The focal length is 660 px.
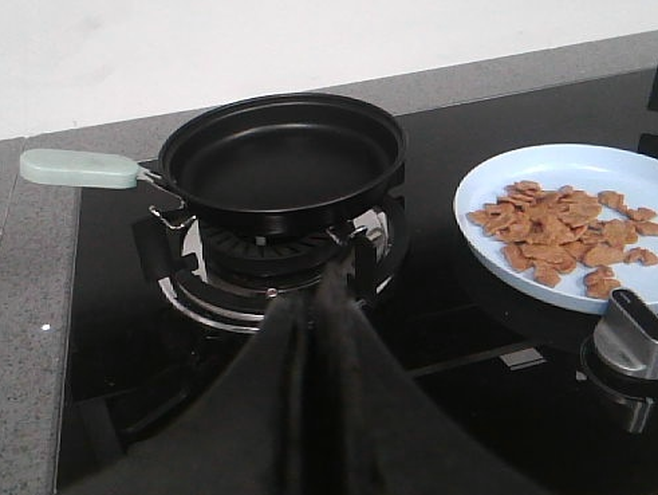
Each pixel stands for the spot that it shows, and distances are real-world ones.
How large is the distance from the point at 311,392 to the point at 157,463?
0.037 metres

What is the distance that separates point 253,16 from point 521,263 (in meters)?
0.376

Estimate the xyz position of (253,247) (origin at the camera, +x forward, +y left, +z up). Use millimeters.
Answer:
(430, 49, 0)

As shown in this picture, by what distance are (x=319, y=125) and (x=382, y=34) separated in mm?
253

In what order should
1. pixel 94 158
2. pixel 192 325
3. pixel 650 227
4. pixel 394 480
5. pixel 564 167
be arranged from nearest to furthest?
pixel 394 480
pixel 94 158
pixel 192 325
pixel 650 227
pixel 564 167

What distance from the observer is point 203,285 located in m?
0.437

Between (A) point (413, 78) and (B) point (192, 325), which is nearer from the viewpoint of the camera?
(B) point (192, 325)

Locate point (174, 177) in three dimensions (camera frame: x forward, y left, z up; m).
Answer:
(0.426, 0.101, 0.046)

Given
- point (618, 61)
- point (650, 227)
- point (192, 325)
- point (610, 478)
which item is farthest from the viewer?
point (618, 61)

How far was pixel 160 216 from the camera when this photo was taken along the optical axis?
1.350ft

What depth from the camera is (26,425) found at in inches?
14.91

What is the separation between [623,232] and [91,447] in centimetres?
36.3

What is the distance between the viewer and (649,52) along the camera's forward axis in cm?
73.2

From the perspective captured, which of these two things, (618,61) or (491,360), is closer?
(491,360)

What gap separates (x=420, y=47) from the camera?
0.717 metres

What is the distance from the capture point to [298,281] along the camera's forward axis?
0.431 meters

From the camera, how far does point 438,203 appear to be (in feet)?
1.707

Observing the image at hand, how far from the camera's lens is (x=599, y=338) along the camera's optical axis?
0.377m

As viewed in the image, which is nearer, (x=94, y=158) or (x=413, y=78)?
(x=94, y=158)

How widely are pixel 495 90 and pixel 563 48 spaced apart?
0.462 feet

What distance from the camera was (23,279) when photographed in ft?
1.577

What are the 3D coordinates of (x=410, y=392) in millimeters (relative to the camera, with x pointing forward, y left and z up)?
(86, -10, -18)

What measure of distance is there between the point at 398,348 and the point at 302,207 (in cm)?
10.6
